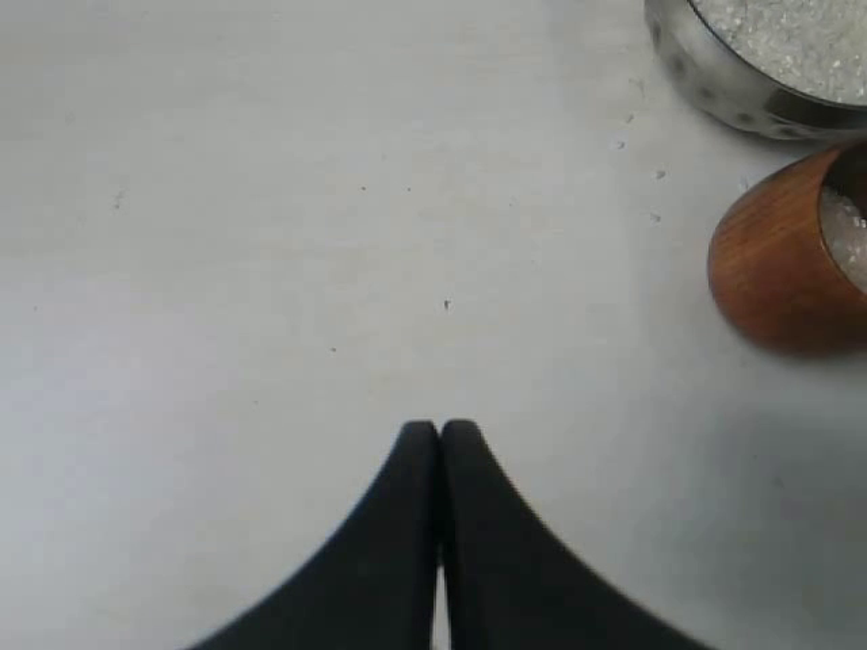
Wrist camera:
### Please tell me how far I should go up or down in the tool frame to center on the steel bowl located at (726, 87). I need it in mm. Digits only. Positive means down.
-56

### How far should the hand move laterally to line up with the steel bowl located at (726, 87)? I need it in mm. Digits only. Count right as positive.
111

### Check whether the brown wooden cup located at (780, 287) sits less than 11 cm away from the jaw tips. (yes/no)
No

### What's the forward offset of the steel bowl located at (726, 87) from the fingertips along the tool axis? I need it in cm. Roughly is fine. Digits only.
17

